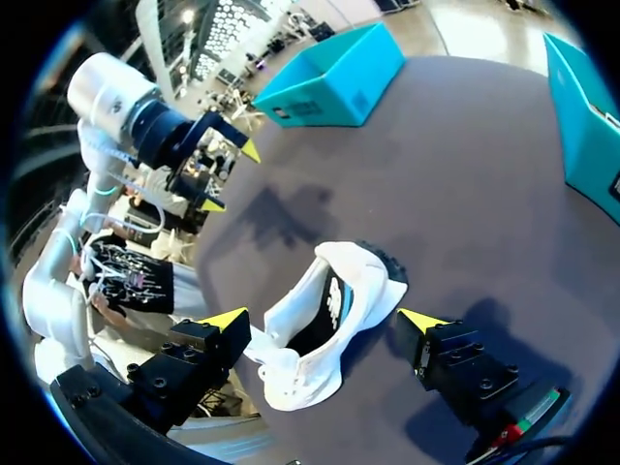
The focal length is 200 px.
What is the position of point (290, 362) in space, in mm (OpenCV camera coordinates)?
(-32, 118, 165)

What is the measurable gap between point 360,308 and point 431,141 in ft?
0.93

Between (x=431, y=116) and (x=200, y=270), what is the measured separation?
2.855ft

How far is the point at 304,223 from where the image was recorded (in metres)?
0.39

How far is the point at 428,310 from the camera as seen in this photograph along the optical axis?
214 millimetres

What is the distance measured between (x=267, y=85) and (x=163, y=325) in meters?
2.65

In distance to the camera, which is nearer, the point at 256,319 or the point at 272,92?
the point at 256,319

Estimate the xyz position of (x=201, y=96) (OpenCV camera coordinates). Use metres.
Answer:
(-3.823, -4.461, 4.392)

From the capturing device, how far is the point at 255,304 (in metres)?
0.41

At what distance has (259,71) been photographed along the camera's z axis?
176.59 inches

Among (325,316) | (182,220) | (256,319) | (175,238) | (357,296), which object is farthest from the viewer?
(175,238)

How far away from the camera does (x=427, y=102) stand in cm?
30.0

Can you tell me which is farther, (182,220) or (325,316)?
(182,220)

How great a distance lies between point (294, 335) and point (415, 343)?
0.23m

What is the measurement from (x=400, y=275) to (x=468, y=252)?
0.306 ft

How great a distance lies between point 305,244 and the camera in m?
0.37

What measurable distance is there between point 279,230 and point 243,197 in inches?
10.39

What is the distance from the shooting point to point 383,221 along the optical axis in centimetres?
29.3

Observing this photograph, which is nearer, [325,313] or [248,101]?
[325,313]

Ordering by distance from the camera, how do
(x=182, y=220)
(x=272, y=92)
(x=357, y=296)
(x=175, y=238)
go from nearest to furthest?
(x=357, y=296)
(x=272, y=92)
(x=182, y=220)
(x=175, y=238)

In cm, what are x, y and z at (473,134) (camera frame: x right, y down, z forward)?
(24.0, -16.7, 23.0)

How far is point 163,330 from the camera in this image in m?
1.71

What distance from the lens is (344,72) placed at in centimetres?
29.5
